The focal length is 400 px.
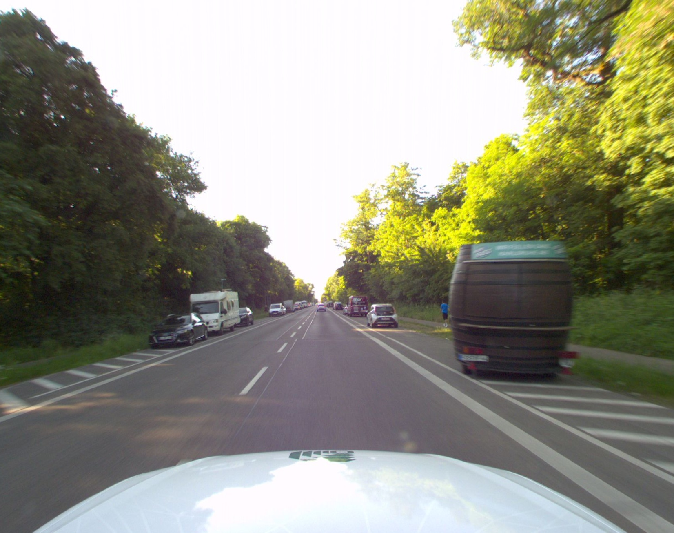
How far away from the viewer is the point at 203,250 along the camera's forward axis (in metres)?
33.2

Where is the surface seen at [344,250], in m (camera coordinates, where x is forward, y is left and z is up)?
(78.68, -1.18, 2.87)

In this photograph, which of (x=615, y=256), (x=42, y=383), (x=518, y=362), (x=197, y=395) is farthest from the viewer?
(x=615, y=256)

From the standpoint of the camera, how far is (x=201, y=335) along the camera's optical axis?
1866 centimetres

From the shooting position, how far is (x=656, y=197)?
57.7 ft

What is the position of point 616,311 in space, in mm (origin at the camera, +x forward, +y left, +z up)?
(13617, -9243, -1507)

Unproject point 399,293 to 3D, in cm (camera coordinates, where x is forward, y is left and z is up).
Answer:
(4500, -688, -312)

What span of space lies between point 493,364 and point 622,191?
17.8m

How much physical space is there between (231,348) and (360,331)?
7.99 metres

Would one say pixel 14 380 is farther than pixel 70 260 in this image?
No

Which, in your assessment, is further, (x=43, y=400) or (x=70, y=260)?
(x=70, y=260)

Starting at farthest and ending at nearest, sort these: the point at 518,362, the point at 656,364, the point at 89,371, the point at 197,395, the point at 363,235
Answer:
the point at 363,235 → the point at 89,371 → the point at 656,364 → the point at 518,362 → the point at 197,395

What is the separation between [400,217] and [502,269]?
165 feet

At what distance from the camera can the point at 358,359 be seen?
10.7 metres

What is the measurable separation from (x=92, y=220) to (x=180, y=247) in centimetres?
1329

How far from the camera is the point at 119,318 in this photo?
2233 cm

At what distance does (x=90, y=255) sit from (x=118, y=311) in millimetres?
8740

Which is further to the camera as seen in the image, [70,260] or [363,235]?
[363,235]

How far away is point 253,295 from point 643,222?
67.1 m

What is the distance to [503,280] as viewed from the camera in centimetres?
752

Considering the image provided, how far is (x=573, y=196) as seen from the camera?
2166 centimetres

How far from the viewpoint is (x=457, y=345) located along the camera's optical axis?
27.5 feet

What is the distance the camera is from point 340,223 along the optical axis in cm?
7903
